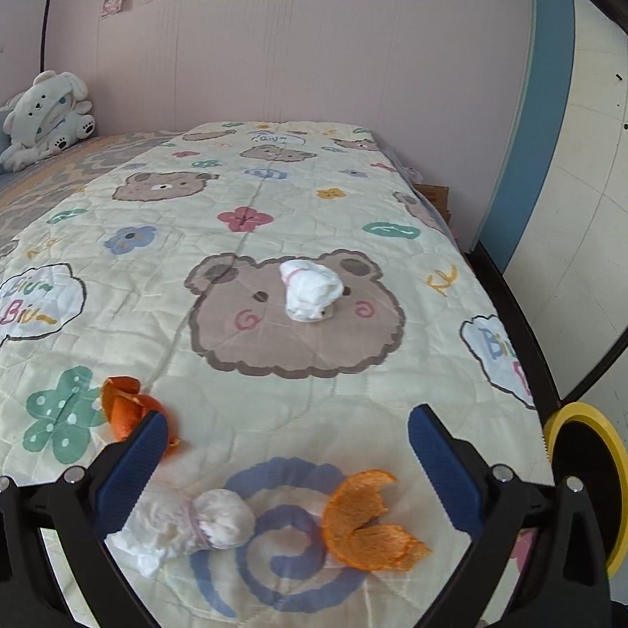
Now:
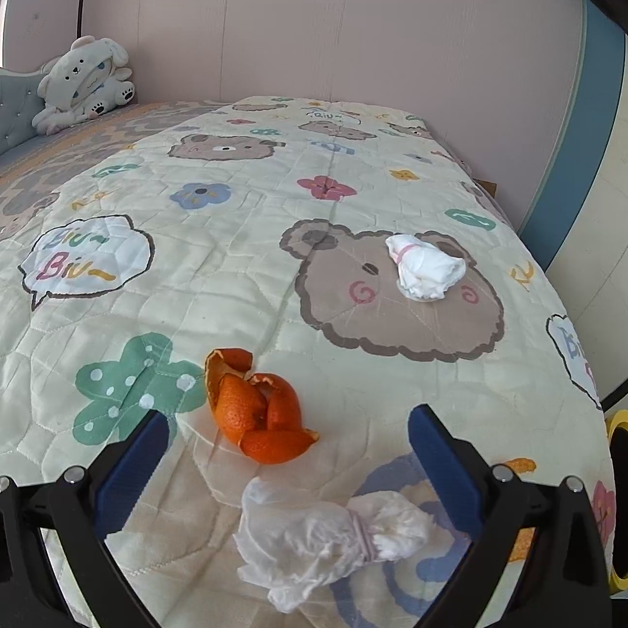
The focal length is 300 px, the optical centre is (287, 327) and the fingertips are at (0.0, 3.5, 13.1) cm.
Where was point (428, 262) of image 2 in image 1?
[307, 285]
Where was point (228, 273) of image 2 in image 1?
[138, 313]
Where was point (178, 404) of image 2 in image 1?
[91, 421]
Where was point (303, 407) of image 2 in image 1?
[181, 421]
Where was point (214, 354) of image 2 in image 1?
[107, 382]
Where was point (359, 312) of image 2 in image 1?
[241, 338]
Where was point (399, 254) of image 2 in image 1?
[287, 279]
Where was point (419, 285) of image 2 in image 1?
[301, 307]
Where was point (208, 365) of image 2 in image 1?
[103, 390]
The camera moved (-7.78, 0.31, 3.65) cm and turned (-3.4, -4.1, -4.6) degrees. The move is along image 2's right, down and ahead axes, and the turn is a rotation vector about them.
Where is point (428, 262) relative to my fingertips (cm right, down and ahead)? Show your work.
Same point in image 1: (307, 285)
Lens distortion: too large to triangulate
Depth by eye ≈ 22.6 cm
Right of the camera ≈ 11.7 cm
Down from the camera ≈ -5.4 cm
From the fingertips = (right, down, depth) - fingertips = (11.7, -5.4, 22.6) - (0.0, 3.5, 13.1) = (11.7, -8.9, 9.5) cm
Between the fingers? no
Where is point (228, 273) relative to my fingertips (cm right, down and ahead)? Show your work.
Same point in image 1: (138, 313)
Lens distortion: too large to triangulate
Depth by eye ≈ 24.7 cm
Right of the camera ≈ -5.0 cm
Down from the camera ≈ -4.5 cm
From the fingertips = (right, down, depth) - fingertips = (-5.0, -4.5, 24.7) - (0.0, 3.5, 13.1) = (-5.0, -8.0, 11.6) cm
Between the fingers? no
